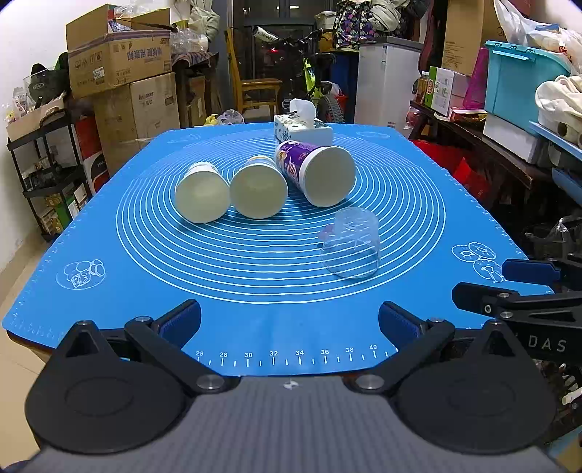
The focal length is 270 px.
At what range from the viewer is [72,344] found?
6.5 centimetres

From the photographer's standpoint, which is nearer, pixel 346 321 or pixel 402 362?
pixel 402 362

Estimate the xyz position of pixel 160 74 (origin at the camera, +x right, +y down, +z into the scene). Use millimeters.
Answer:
(-621, -777, 1008)

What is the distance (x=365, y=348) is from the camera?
19.6 cm

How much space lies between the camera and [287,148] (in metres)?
0.385

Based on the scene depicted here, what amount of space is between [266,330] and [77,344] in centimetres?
15.7

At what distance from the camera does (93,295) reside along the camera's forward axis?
22.5 cm

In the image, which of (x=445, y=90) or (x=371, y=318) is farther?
(x=445, y=90)

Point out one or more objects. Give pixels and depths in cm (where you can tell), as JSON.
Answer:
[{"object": "clear plastic cup", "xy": [350, 247]}, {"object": "tissue box", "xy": [303, 126], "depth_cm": 49.8}, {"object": "blue mat", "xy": [255, 320], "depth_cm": 21.8}]

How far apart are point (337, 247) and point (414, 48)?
5.059ft

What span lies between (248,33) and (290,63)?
66.78 inches

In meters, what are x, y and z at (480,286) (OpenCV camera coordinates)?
(0.114, 0.029, 0.134)

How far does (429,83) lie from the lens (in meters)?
1.027

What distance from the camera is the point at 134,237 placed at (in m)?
0.304

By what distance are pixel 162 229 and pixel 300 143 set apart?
224mm

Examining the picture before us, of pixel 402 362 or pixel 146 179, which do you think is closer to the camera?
pixel 402 362

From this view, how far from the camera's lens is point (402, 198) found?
1.262 feet

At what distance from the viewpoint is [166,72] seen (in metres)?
1.052
